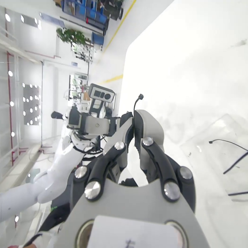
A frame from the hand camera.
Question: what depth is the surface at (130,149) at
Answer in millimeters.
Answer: 458 mm

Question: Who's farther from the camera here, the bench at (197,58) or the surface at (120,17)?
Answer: The surface at (120,17)

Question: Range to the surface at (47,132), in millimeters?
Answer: 6187 mm

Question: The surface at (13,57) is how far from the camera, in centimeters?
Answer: 520.8 cm

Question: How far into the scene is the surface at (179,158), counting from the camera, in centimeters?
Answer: 23.2 cm

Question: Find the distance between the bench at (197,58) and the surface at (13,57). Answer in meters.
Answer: 7.904 m

